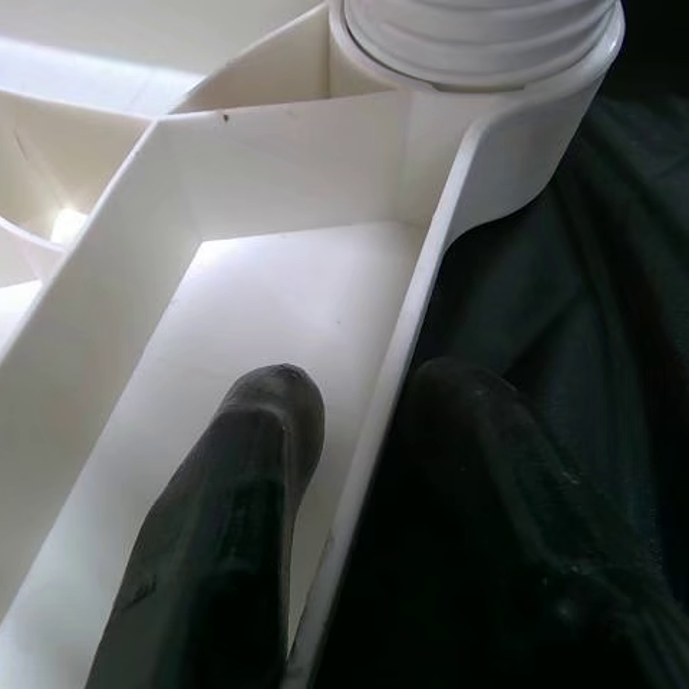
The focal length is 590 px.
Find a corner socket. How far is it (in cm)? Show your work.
Pixel: (478, 43)
Edges: (356, 45), (593, 45)
Apparent span = 593 − 356 = 237 px
Actual span ≈ 3.9 cm
Distance = focal length × actual span ÷ apparent span = 590 × 3.9 ÷ 237 = 9.7 cm
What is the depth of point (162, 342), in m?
0.13
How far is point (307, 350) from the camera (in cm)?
11.3
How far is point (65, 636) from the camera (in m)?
0.10
